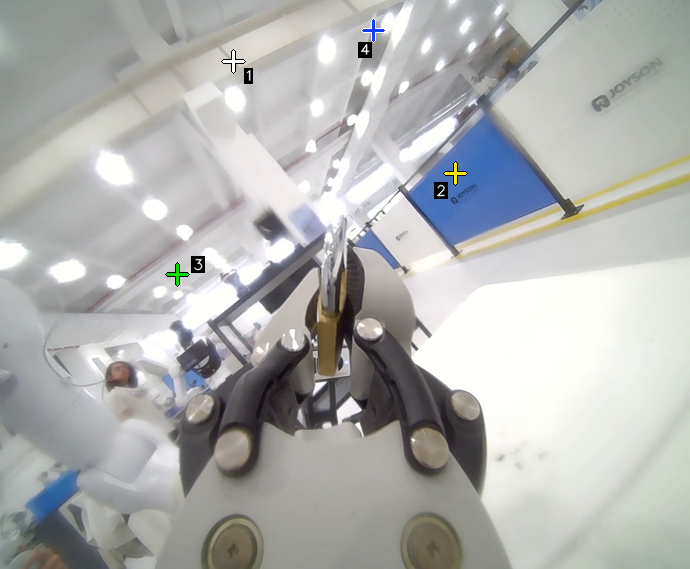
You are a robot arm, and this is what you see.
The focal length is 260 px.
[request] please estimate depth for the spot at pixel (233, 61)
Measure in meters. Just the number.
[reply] 2.24
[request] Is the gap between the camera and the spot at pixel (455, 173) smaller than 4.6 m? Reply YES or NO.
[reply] YES
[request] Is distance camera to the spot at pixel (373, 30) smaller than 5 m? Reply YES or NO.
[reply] YES
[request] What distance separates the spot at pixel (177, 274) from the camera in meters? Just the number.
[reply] 4.99
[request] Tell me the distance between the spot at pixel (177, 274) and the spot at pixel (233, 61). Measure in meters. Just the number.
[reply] 4.05
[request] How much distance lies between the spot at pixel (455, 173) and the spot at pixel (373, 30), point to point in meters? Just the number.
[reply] 2.36
